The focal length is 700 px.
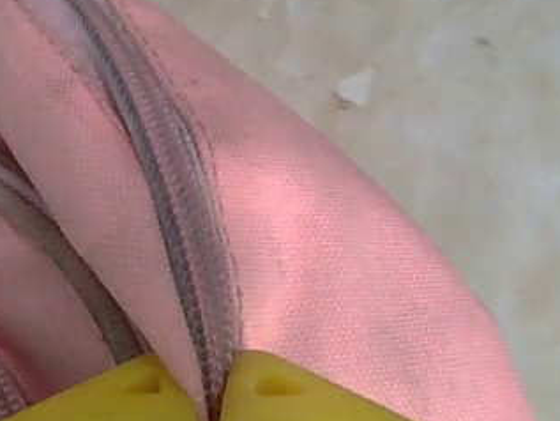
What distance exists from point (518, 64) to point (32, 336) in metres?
0.176

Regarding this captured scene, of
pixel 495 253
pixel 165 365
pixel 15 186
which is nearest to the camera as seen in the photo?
pixel 165 365

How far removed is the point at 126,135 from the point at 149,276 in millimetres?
25

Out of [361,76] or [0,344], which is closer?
[0,344]

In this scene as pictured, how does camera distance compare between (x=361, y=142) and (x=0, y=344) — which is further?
(x=361, y=142)

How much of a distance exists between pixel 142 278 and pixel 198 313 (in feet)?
0.034

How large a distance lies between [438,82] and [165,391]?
0.183m

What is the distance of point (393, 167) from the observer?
0.233 meters

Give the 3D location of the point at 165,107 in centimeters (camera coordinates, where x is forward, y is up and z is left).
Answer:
(11.1, 1.7, 1.9)

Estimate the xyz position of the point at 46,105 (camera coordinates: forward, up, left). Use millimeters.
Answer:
(119, 19, 42)

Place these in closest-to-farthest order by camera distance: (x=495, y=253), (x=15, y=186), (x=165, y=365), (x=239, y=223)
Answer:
(x=165, y=365), (x=239, y=223), (x=15, y=186), (x=495, y=253)

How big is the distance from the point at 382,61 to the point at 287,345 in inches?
6.26

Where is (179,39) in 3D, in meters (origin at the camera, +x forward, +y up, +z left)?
(0.131, 0.033, 0.019)

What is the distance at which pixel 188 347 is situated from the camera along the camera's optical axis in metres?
0.092

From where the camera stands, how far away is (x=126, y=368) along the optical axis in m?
0.085

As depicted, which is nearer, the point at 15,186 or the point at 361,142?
the point at 15,186

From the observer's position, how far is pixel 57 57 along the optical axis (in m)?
0.122

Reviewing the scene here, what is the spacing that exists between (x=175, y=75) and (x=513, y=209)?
0.459 ft

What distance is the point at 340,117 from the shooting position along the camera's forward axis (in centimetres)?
23.9

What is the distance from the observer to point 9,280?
5.95 inches

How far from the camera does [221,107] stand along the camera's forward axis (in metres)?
0.119

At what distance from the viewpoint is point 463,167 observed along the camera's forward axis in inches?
9.05

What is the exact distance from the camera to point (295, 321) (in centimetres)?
10.8
